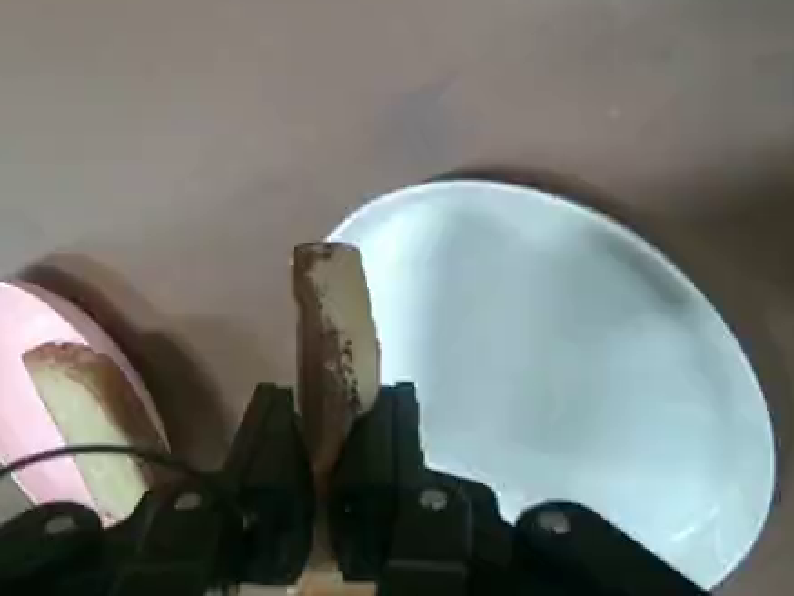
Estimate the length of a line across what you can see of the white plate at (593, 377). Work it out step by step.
Physical size ≈ 17.5 cm
Edge pixels: (345, 220), (767, 511)
Apparent size = sqrt((767 - 345)^2 + (511 - 220)^2) = 513 px
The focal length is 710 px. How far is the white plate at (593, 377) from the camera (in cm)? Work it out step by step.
Depth = focal length * physical size / apparent size = 710 * 17.5 / 513 = 24.2 cm
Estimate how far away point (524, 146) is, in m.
0.245
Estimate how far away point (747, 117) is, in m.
0.206
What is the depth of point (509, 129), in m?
0.246
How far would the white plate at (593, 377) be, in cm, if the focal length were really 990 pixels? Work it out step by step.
Depth = focal length * physical size / apparent size = 990 * 17.5 / 513 = 33.8 cm
